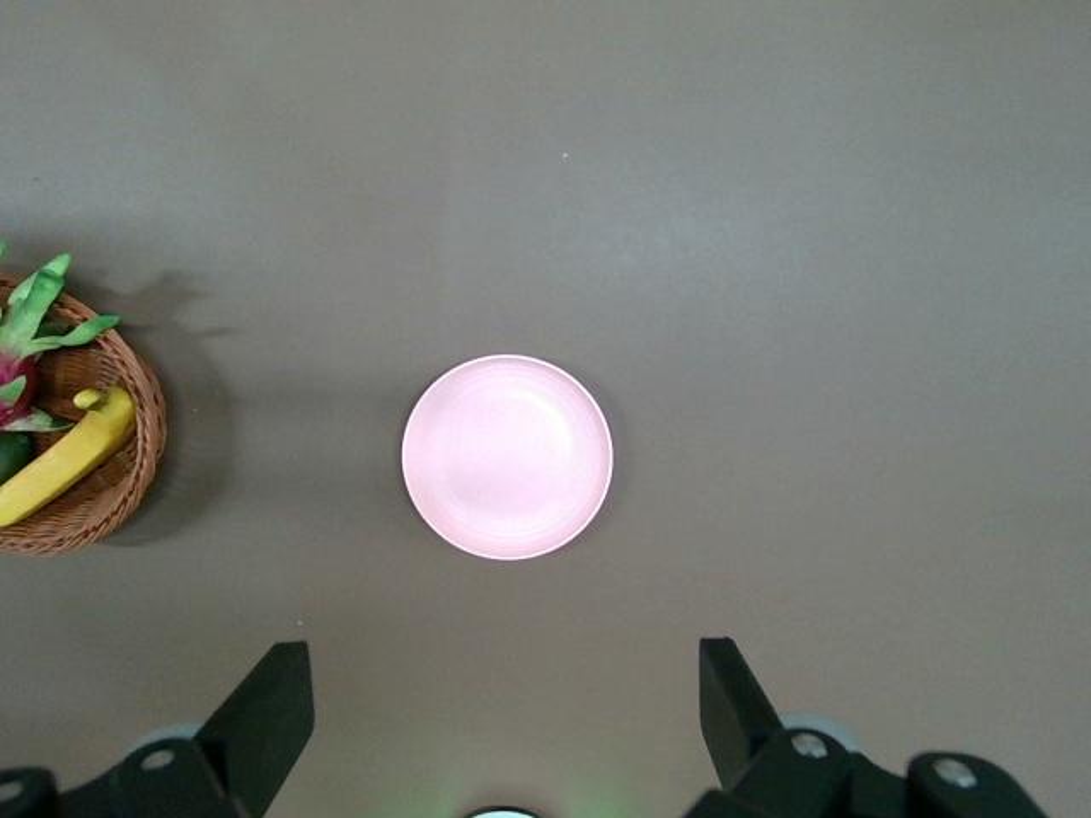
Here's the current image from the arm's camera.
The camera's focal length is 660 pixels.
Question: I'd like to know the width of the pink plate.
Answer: 19.6 centimeters

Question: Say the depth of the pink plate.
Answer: 63.4 centimeters

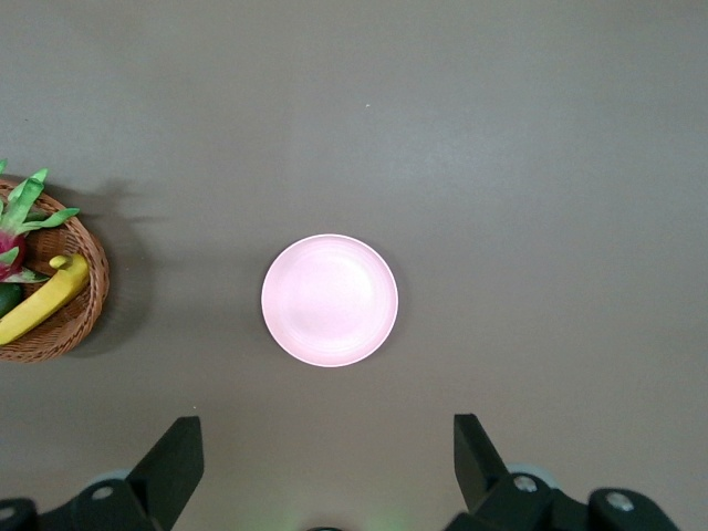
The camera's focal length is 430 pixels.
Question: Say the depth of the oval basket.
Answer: 61.8 centimeters

